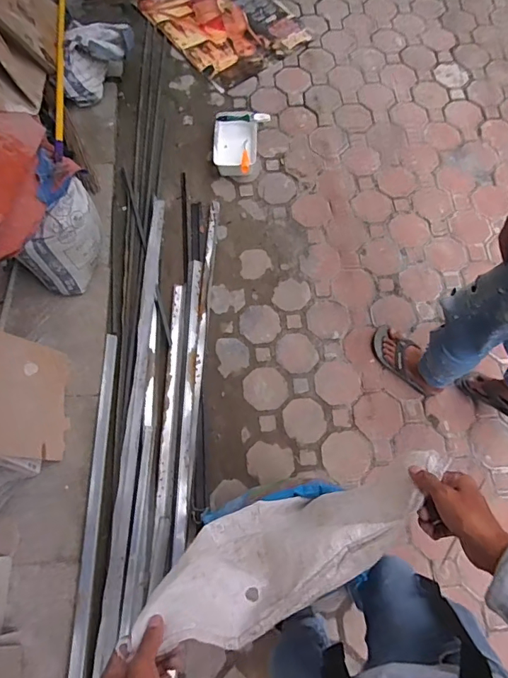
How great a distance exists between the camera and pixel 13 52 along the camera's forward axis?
55.33 inches

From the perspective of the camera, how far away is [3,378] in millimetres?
1192

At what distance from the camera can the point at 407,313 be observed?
1513mm

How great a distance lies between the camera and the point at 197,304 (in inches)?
58.83

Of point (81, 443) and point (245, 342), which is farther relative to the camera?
point (245, 342)

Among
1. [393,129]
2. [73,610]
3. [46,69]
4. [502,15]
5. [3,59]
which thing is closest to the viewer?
[73,610]

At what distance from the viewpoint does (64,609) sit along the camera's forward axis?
116.4 centimetres

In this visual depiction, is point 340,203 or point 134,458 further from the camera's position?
point 340,203

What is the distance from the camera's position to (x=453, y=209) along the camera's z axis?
1635mm

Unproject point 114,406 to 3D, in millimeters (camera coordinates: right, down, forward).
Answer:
(-418, 202, 1358)

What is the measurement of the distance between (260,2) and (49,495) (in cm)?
215.8

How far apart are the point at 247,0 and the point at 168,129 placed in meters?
0.80

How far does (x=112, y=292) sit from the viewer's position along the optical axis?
1495mm

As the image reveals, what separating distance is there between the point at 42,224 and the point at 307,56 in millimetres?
1350

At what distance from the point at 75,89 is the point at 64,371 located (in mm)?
1054

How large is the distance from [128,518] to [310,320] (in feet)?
2.64

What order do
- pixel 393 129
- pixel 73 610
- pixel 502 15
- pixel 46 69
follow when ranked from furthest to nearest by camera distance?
pixel 502 15 > pixel 393 129 > pixel 46 69 > pixel 73 610

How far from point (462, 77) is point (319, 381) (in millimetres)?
1435

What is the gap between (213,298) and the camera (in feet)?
4.96

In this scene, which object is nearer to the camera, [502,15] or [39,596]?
[39,596]

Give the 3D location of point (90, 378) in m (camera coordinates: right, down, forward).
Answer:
(-0.492, 0.121, 1.370)

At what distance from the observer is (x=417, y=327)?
4.905 feet

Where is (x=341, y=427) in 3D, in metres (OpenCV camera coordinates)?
(0.265, 0.270, 1.378)
